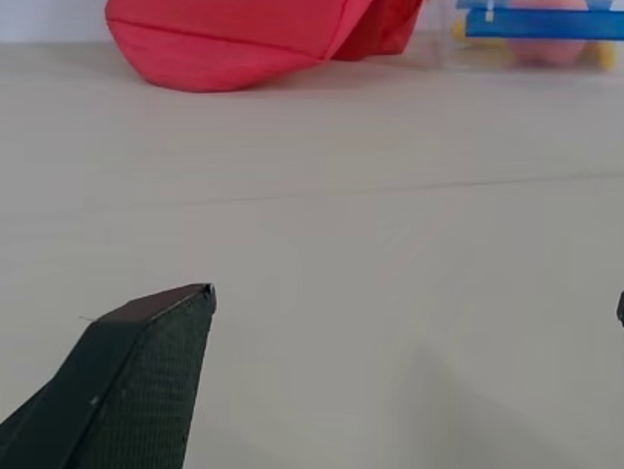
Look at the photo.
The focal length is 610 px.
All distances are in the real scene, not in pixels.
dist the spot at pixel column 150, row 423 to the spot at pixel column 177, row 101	42.1cm
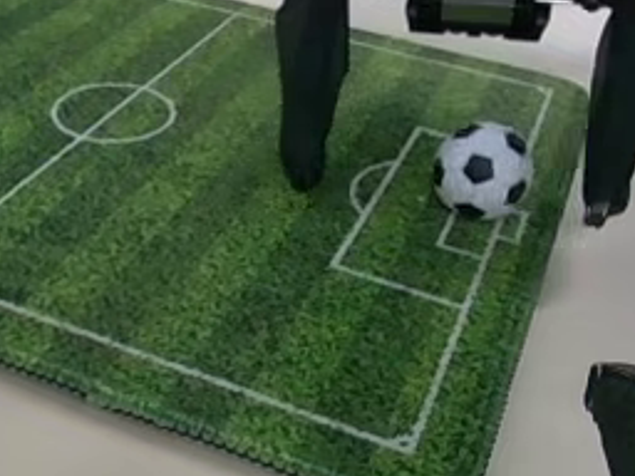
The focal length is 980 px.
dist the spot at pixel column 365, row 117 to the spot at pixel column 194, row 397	12.9cm
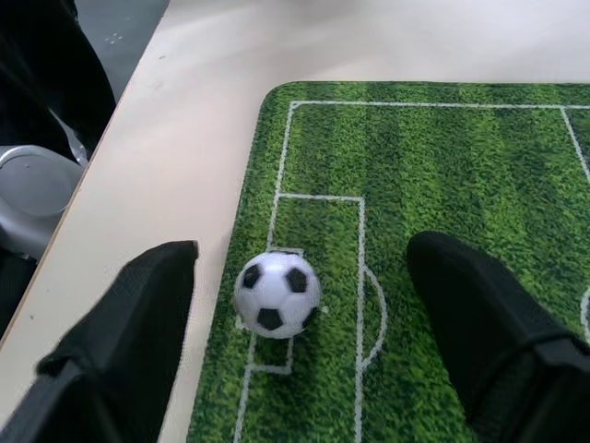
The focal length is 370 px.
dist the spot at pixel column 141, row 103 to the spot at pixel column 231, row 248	9.0cm
